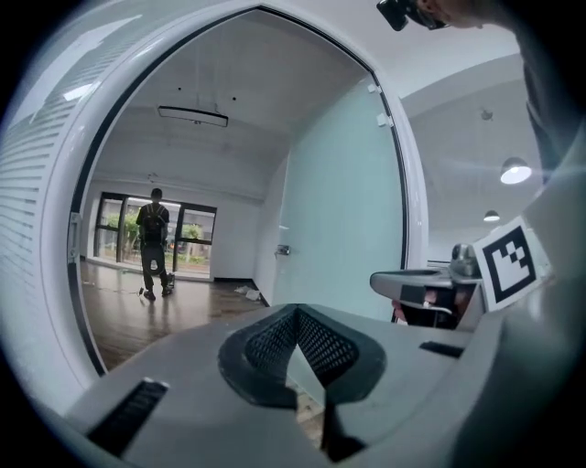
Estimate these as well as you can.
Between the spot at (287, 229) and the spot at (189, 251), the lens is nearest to the spot at (287, 229).
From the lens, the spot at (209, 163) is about 281 cm away.
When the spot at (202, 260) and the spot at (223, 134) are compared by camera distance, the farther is the spot at (202, 260).
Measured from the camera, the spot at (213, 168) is 287 cm away.
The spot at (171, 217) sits 276 cm from the camera.
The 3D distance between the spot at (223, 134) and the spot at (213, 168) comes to 83 cm.
